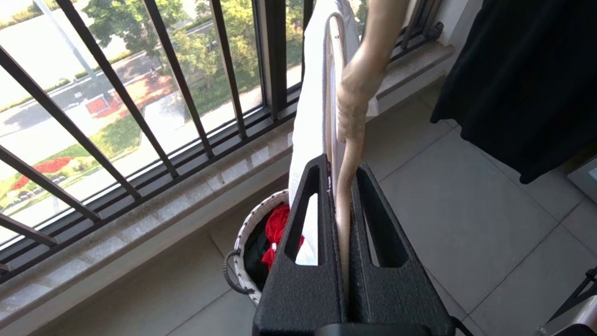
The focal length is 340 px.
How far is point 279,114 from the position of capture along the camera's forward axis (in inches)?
40.22

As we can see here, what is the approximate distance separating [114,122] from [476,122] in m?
0.828

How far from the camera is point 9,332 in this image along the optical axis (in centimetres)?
80.7

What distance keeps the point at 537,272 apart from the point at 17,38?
1630 mm

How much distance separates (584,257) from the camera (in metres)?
1.301

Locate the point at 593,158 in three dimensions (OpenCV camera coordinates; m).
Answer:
(1.159, -0.038, 1.281)

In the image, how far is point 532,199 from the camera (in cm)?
136.6

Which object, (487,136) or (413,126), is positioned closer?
(487,136)

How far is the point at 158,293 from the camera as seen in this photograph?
3.308 feet

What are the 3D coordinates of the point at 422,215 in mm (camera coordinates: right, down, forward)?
(478, 185, 1264)

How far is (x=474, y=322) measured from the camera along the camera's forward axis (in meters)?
1.139

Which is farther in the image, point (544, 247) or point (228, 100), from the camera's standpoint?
point (544, 247)

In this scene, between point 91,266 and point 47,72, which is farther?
point 91,266

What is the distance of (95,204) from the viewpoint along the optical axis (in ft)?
2.754

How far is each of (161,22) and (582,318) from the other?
747 mm

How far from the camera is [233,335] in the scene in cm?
100.0

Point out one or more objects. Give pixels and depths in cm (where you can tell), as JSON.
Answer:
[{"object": "hanger", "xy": [355, 92]}, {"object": "laundry basket", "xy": [240, 238], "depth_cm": 85.8}]

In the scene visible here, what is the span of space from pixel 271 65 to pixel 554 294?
1.317 meters
